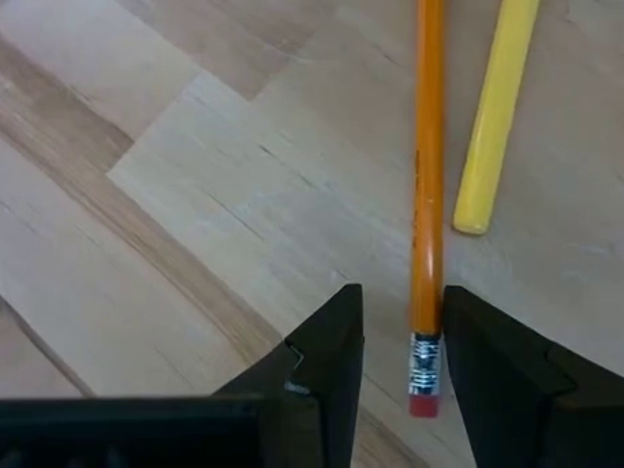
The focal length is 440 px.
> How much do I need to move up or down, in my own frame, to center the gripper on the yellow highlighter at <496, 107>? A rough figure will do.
45 millimeters up
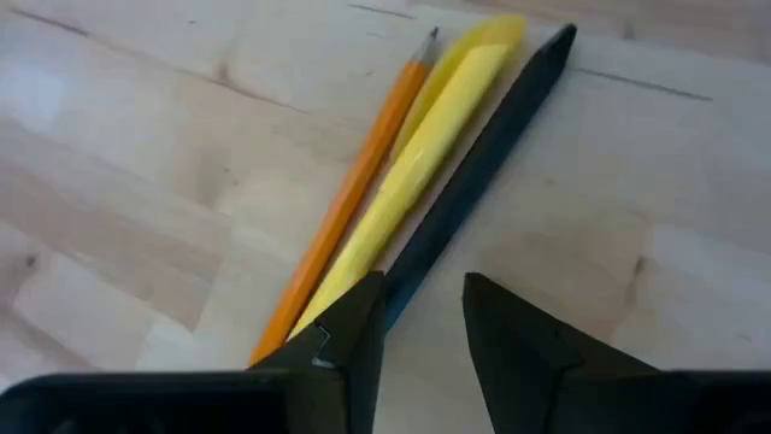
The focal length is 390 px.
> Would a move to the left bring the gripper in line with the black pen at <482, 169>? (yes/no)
No
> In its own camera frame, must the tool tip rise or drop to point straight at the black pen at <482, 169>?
Up
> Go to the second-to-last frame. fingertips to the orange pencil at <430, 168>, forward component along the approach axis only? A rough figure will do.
21 millimeters
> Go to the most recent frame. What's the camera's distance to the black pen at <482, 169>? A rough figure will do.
115 millimeters
